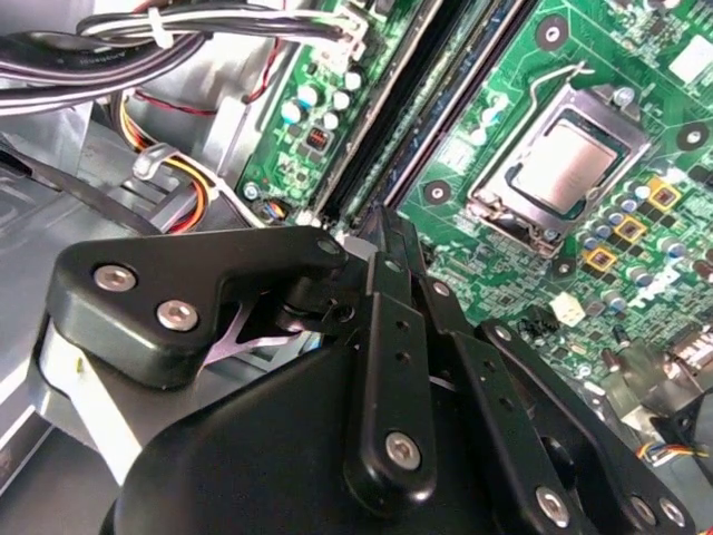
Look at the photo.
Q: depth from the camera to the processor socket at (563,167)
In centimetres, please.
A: 19 cm
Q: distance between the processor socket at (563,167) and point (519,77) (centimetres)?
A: 4 cm
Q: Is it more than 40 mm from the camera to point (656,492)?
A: yes
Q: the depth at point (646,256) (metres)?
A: 0.21 m
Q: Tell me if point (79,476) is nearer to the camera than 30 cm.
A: yes
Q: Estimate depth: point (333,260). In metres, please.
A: 0.12 m
